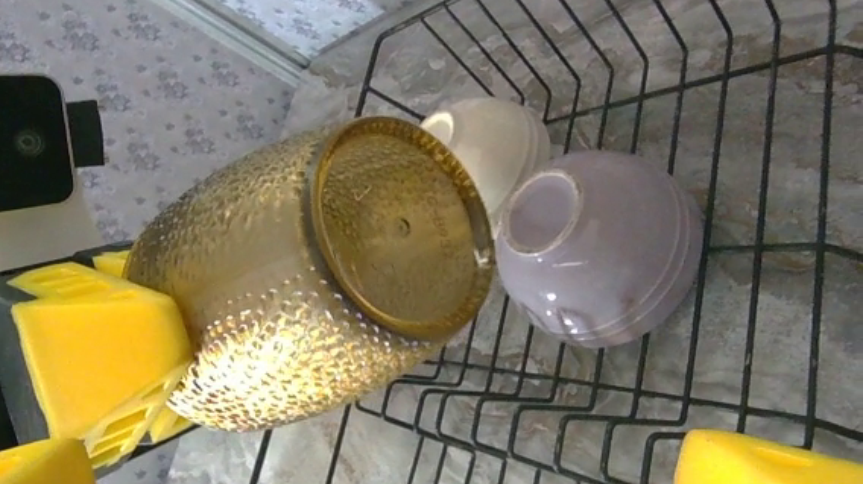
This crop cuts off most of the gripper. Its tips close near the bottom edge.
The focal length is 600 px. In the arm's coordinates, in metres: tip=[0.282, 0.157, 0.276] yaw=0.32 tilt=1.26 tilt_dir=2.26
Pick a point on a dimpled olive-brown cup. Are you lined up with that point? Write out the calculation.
Dimpled olive-brown cup: at (316, 270)
Spot straight below the gripper: below the image
Offset right in the image ~ -0.002 m
Offset up in the image ~ 0.032 m
Image right, in the arm's axes = (cos(yaw), sin(yaw)) = (cos(0.32), sin(0.32)) = (0.949, 0.315)
Image up, in the arm's axes = (-sin(yaw), cos(yaw)) = (-0.315, 0.949)
Move = offset right * image right + offset up * image up = -0.002 * (0.949, 0.315) + 0.032 * (-0.315, 0.949) = (-0.012, 0.030) m
New position = tip + move = (0.282, 0.157) + (-0.012, 0.030) = (0.270, 0.187) m
Length of the move = sqrt((-0.012)**2 + 0.030**2) = 0.032 m
Lined up (within 0.02 m)? 0.032 >= 0.02, so no
